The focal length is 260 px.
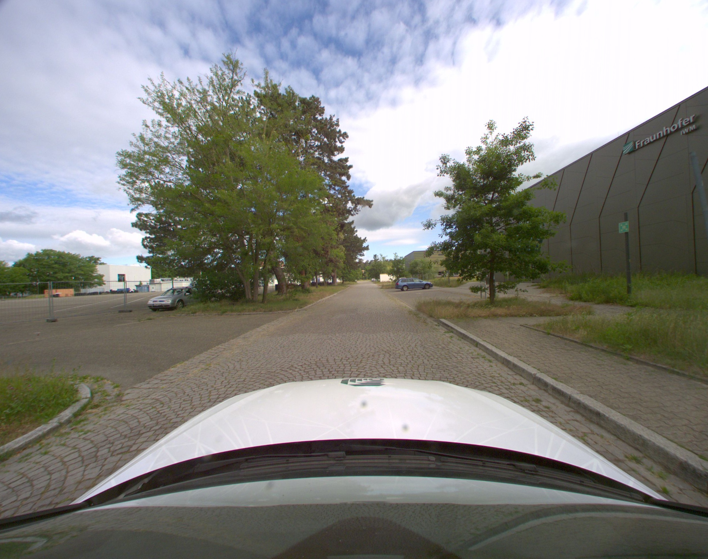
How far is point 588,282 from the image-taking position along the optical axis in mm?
13323

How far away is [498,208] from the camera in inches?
399

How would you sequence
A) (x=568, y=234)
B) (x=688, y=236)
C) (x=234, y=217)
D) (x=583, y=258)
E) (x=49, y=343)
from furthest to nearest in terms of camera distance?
(x=568, y=234) > (x=583, y=258) > (x=688, y=236) > (x=234, y=217) > (x=49, y=343)

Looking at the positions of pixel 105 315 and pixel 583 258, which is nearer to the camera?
pixel 105 315

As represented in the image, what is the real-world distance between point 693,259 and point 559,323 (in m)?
15.3

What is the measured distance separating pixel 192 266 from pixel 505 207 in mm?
24695

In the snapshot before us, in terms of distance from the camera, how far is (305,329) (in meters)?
8.43

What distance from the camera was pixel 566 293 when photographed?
1521cm

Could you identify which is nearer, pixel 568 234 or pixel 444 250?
pixel 444 250

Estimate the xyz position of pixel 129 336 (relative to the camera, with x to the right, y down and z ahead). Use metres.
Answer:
(-7.27, 1.82, 8.39)

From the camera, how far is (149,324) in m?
10.9

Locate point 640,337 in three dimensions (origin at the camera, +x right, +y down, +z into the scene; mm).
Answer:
(4737, 989, 4462)

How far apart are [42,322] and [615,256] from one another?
113 ft

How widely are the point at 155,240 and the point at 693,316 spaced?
26468 millimetres

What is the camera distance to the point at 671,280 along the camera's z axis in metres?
12.2

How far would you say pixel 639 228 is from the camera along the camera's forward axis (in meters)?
16.7

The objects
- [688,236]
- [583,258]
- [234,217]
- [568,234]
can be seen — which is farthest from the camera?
[568,234]

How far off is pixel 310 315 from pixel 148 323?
712 cm

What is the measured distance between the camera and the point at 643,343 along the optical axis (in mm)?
4289

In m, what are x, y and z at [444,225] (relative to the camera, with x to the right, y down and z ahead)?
(3.53, -2.14, 10.87)

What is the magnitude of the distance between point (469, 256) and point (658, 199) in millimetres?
14985

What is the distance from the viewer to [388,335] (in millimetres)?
6962

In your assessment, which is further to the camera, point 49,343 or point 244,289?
point 244,289
